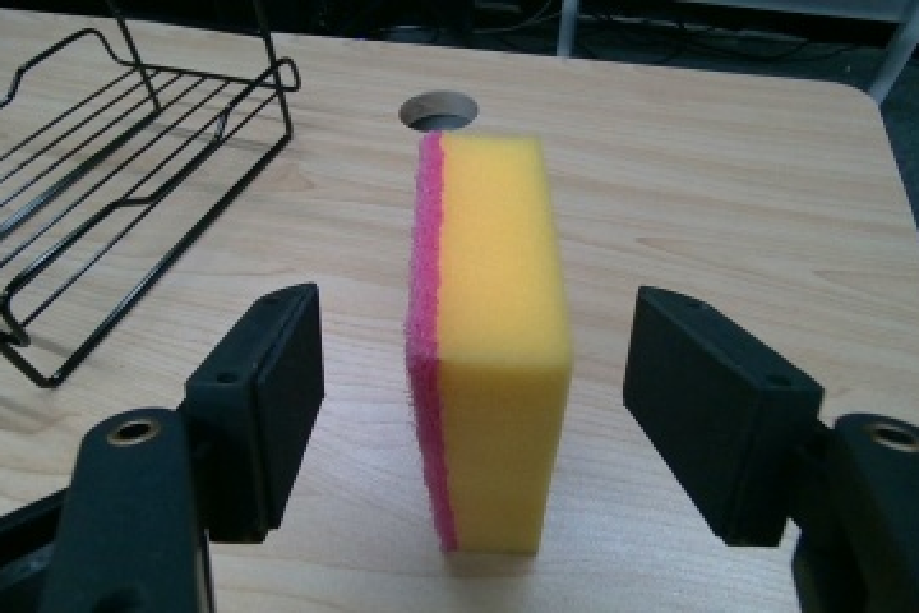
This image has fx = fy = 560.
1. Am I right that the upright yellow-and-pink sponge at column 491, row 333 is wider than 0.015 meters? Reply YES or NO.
YES
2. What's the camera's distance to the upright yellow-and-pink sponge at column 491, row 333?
0.097 meters
